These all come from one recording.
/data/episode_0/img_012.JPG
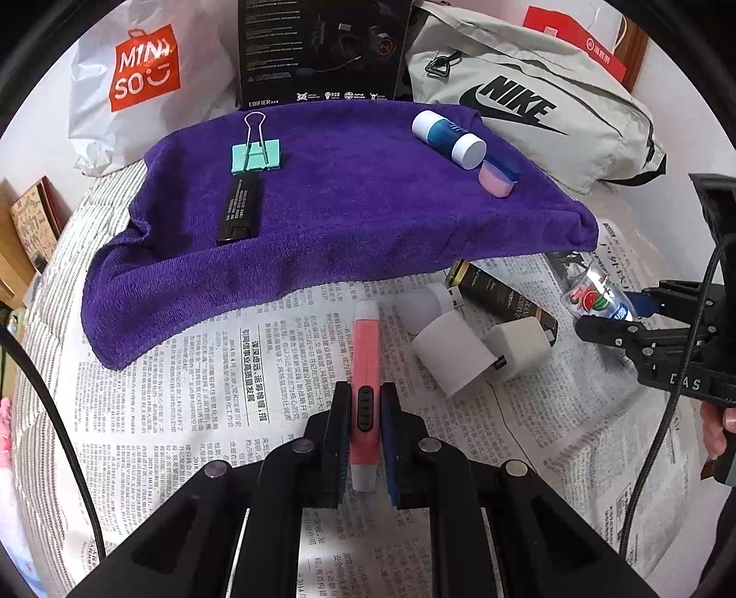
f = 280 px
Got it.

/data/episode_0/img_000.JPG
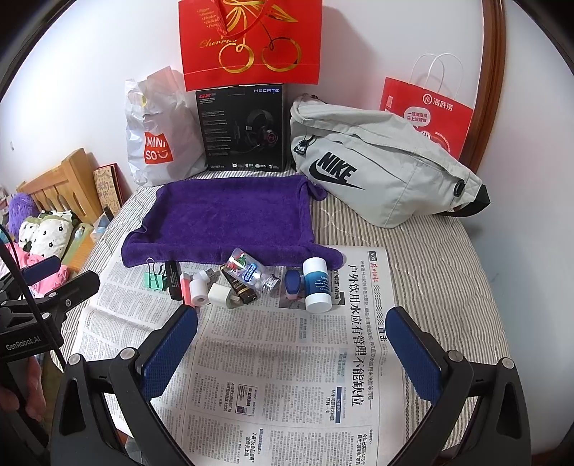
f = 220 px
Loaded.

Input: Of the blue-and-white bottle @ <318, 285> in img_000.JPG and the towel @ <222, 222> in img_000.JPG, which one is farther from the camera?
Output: the towel
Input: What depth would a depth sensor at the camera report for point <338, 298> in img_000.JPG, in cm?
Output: about 31.5 cm
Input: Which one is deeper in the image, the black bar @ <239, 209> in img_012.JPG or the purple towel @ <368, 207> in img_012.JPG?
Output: the purple towel
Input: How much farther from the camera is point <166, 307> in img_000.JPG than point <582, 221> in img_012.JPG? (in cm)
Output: 12.0 cm
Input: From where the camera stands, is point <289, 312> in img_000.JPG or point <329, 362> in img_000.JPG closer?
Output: point <329, 362> in img_000.JPG
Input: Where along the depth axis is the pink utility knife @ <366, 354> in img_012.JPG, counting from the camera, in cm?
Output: about 12.3 cm
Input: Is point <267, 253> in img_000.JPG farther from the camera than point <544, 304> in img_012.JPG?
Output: yes
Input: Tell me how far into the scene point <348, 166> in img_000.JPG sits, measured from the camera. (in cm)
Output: about 39.8 cm
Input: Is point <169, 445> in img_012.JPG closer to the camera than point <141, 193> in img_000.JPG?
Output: yes
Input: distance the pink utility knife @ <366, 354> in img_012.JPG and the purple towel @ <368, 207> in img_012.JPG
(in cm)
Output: about 11.1 cm
